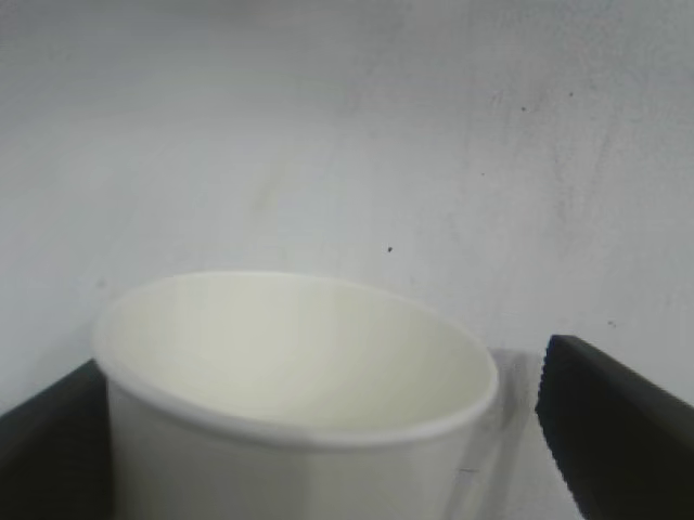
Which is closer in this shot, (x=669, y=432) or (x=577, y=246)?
(x=669, y=432)

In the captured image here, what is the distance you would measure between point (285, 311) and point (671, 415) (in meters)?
0.082

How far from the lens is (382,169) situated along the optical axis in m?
0.137

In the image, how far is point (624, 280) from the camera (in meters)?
0.140

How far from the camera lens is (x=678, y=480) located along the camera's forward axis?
0.078 metres

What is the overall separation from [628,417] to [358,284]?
6.7cm

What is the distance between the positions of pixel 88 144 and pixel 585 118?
0.120 metres

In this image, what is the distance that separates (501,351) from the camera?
0.461 feet

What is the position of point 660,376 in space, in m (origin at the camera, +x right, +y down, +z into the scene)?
(0.077, 0.033, 0.142)

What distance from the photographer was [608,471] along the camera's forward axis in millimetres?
97

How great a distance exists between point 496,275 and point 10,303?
121 millimetres

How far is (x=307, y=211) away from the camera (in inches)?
5.41

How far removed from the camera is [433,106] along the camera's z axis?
13.5cm

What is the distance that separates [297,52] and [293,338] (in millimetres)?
69

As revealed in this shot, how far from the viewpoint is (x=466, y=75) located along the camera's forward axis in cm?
13.5

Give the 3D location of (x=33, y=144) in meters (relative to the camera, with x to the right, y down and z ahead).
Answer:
(-0.078, -0.024, 0.136)

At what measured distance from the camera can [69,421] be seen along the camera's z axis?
89 millimetres

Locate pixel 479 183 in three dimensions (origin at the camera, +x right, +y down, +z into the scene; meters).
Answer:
(0.031, -0.015, 0.137)

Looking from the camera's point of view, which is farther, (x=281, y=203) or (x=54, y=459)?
(x=281, y=203)

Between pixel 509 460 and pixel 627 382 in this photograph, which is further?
pixel 509 460

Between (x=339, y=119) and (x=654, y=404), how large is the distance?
8.8 cm
